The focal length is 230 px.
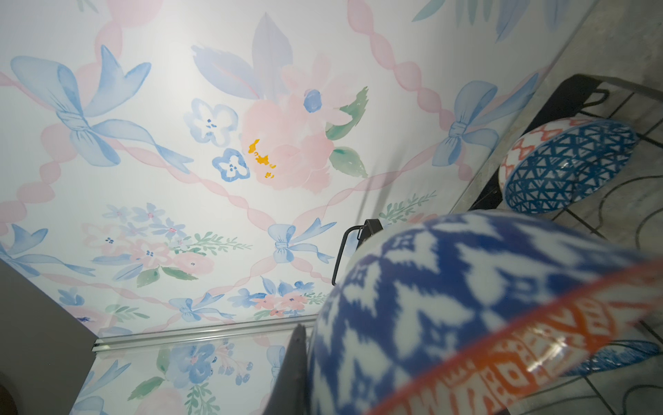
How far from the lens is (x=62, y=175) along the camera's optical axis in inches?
14.52

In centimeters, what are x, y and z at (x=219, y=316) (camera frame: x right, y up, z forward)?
(-30.6, -32.9, 75.5)

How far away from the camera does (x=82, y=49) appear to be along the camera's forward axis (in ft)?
0.872

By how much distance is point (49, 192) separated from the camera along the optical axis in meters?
0.386

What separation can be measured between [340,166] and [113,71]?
334mm

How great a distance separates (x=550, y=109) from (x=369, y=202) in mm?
289

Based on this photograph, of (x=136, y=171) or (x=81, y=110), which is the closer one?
(x=81, y=110)

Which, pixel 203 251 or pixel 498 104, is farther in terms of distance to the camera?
pixel 203 251

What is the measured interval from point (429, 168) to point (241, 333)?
29.29 inches

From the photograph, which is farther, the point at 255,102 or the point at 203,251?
the point at 203,251

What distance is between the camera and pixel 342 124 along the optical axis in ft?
1.197

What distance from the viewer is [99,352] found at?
72.2 cm

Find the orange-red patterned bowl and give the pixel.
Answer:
[466, 305]

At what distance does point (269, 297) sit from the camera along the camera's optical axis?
0.716 m

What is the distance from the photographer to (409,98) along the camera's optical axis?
13.72 inches

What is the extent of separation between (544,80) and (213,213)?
1.932ft

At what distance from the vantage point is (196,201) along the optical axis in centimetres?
43.6

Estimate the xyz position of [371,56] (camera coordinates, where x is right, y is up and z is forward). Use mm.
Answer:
(76, 187, 304)
